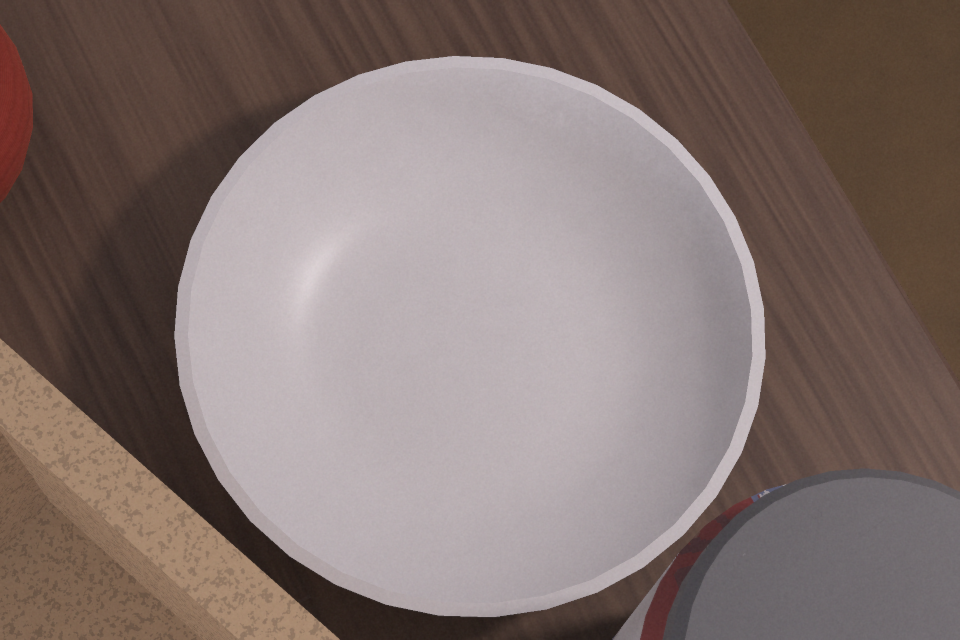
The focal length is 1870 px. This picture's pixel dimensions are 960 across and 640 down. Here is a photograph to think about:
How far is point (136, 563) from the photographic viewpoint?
0.385 meters

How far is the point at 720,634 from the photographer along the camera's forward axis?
0.296 metres

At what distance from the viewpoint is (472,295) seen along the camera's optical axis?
1.474ft

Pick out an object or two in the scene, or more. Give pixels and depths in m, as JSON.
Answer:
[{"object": "bowl", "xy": [470, 336], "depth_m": 0.446}]

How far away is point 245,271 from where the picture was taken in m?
0.435

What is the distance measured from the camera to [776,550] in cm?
30.1

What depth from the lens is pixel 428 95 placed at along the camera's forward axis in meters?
0.446

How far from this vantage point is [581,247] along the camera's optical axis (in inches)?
17.85

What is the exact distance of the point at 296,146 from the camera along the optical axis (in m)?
0.438

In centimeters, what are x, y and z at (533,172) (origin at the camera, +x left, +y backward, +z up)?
(-1.3, -45.4, 3.6)

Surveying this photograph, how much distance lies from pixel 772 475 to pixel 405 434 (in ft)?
0.287

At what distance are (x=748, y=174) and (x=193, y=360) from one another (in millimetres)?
148

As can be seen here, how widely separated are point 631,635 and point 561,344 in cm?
12.6

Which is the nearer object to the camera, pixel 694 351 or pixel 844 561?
pixel 844 561

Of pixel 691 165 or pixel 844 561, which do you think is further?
pixel 691 165

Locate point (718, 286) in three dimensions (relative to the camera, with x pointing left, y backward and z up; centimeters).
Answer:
(-5.6, -43.5, 0.8)

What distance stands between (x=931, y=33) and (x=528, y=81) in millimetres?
791
